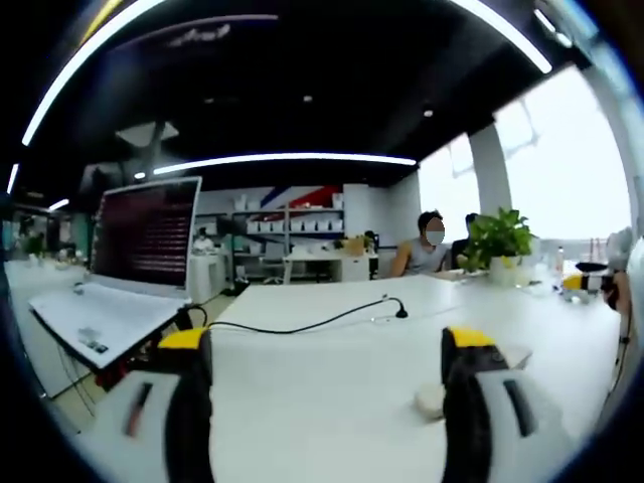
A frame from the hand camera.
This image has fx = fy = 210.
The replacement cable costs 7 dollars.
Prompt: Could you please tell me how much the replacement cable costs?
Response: The replacement cable costs 7 dollars.

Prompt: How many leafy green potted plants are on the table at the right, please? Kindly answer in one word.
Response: One

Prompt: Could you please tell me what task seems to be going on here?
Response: Possibly handling a black cable

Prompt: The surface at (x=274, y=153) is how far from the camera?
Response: 350cm

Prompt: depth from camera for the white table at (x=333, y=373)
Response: 30cm

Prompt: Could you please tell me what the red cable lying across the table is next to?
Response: The cable is black, not red.

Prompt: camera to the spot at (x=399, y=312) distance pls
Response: 54cm

